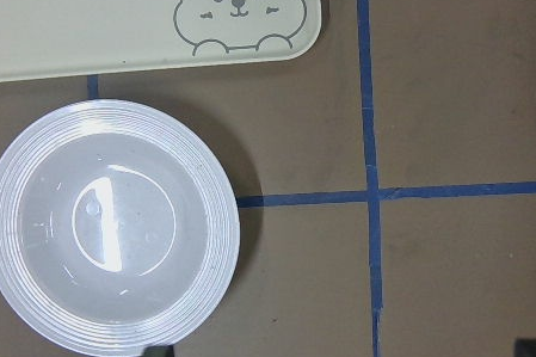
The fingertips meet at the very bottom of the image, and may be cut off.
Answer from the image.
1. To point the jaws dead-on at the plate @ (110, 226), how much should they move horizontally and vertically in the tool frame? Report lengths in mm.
Left: 184 mm and down: 45 mm.
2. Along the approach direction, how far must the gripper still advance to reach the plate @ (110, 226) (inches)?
Approximately 13.3 in.
